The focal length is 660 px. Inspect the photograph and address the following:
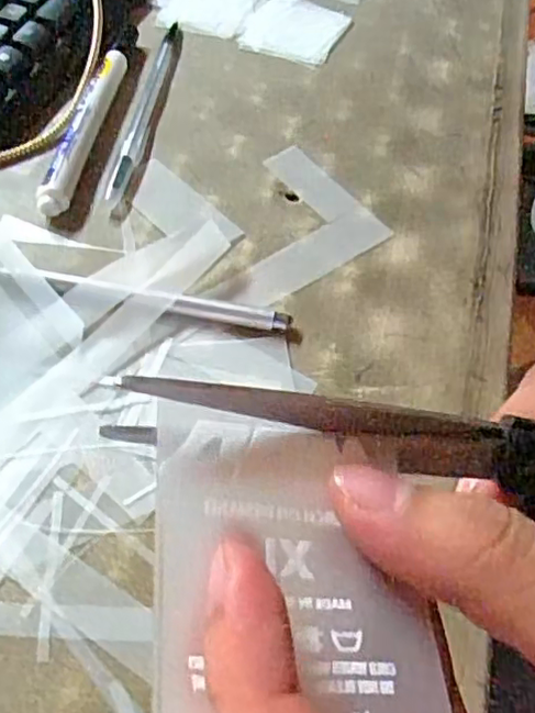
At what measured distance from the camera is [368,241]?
297mm

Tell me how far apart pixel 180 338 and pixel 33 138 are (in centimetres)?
14.0

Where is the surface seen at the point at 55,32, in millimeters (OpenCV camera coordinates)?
(-115, -176, 330)

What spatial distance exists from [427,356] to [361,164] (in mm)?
109

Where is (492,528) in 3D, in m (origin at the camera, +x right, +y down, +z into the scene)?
(0.036, 0.027, 0.119)

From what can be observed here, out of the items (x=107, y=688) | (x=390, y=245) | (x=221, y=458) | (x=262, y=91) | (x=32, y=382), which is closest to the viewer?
(x=221, y=458)

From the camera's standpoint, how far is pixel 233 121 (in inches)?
13.14

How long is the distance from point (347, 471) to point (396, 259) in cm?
17.6

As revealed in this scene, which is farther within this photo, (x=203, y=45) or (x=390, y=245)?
(x=203, y=45)

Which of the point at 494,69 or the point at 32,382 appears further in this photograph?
the point at 494,69

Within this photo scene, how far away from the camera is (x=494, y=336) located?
278mm

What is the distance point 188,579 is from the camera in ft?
0.39

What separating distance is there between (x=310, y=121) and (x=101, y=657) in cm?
25.9

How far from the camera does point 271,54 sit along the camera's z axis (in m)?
0.36

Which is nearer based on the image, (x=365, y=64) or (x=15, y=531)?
(x=15, y=531)

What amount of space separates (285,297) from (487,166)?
0.13 m

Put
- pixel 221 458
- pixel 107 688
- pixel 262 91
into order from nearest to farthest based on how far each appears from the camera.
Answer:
1. pixel 221 458
2. pixel 107 688
3. pixel 262 91

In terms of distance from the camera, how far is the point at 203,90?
34.7 centimetres

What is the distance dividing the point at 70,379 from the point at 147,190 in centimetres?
10.5

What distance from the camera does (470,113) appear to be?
34.8 cm

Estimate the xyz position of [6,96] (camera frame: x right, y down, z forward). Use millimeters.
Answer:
(-132, -132, 309)

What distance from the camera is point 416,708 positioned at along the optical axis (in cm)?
12.1

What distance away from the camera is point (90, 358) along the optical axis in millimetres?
251
